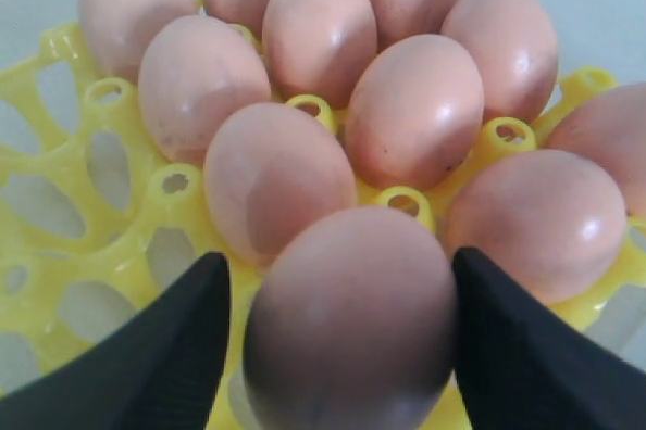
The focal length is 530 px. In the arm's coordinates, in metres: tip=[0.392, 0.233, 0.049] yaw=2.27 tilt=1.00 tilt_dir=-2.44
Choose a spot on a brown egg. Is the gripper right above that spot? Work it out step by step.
Brown egg: at (498, 22)
Where the gripper would land: (343, 288)
Gap right in the picture: about 0.054 m
Gap up in the picture: about 0.101 m
Picture right, in the arm's axes = (cos(yaw), sin(yaw)) = (cos(2.27), sin(2.27)) = (-0.644, 0.765)
Picture up, in the arm's axes = (-sin(yaw), cos(yaw)) = (-0.765, -0.644)
Move = gap right * picture right + gap up * picture up = 0.054 * (-0.644, 0.765) + 0.101 * (-0.765, -0.644) = (-0.112, -0.024) m
Goal = tip + move = (0.392, 0.233) + (-0.112, -0.024) = (0.280, 0.209) m
Distance to move = sqrt((-0.112)^2 + (-0.024)^2) = 0.115 m
Lined up (within 0.02 m)? 0.115 >= 0.02, so no
